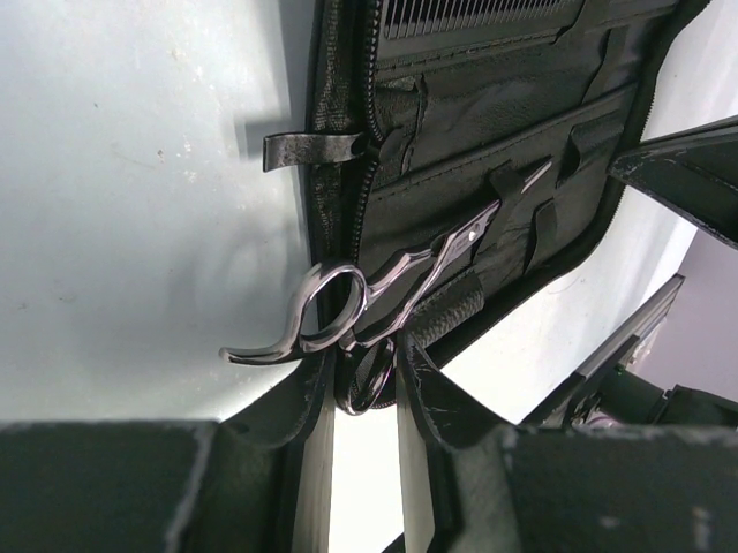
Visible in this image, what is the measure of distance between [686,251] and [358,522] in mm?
688

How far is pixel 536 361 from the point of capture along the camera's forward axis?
358 mm

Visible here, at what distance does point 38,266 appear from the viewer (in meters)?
0.084

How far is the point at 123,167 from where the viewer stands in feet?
0.287

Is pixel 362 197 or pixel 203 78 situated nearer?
pixel 203 78

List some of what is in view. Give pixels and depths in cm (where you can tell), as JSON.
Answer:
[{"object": "case", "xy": [484, 115], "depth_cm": 15.1}, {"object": "black comb", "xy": [473, 15]}]

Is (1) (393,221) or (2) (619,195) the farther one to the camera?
(2) (619,195)

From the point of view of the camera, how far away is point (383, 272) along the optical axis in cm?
14.5

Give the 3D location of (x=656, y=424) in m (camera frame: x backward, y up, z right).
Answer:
(-0.510, -0.165, 0.324)

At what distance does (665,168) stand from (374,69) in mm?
218

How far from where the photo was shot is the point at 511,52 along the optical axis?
143 millimetres

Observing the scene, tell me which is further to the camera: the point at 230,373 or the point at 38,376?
the point at 230,373

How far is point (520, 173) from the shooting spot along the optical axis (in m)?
0.185

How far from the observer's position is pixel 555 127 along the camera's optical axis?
189 millimetres

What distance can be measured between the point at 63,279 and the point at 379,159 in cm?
7.9

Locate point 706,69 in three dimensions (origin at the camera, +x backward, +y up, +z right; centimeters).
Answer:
(-34.1, 16.1, 25.5)

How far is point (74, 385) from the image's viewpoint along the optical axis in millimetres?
99

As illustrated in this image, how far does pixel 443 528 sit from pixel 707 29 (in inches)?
15.05
